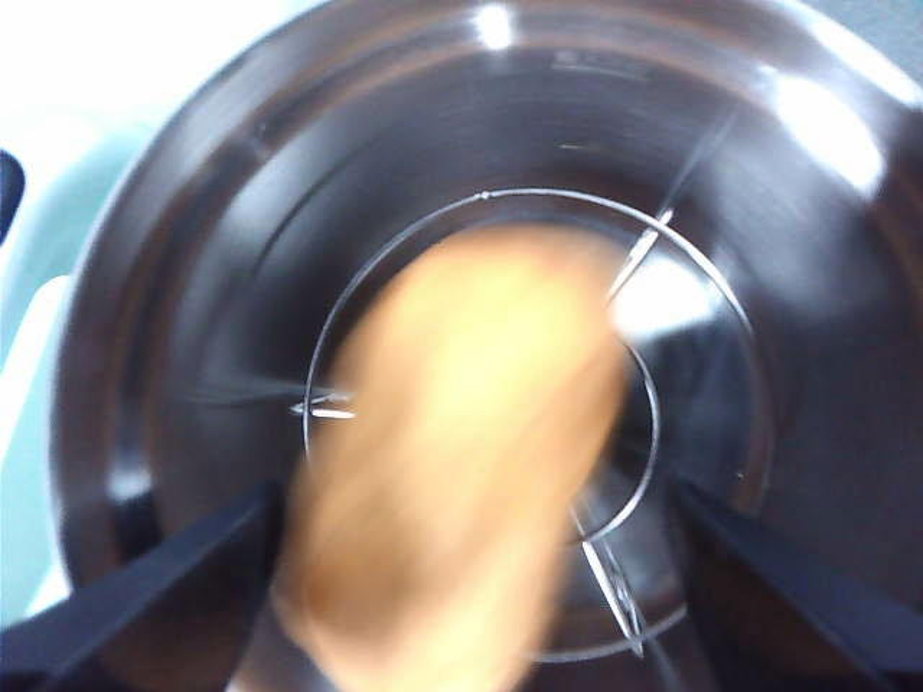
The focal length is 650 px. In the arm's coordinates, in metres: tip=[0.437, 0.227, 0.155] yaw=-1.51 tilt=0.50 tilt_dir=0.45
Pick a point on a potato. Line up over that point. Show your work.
Potato: pixel (455, 467)
Where the gripper would land: (478, 500)
Gap right in the picture: about -0.002 m
Gap up in the picture: about 0.007 m
Picture right, in the arm's axes = (cos(yaw), sin(yaw)) = (cos(-1.51), sin(-1.51)) = (0.061, -0.998)
Picture up, in the arm's axes = (-sin(yaw), cos(yaw)) = (0.998, 0.061)
Move = gap right * picture right + gap up * picture up = -0.002 * (0.061, -0.998) + 0.007 * (0.998, 0.061) = (0.007, 0.002) m
New position = tip + move = (0.437, 0.227) + (0.007, 0.002) = (0.444, 0.229) m
Distance to move = sqrt(0.007^2 + 0.002^2) = 0.007 m
Lined up to begin with (within 0.02 m)? 0.007 < 0.02, so yes
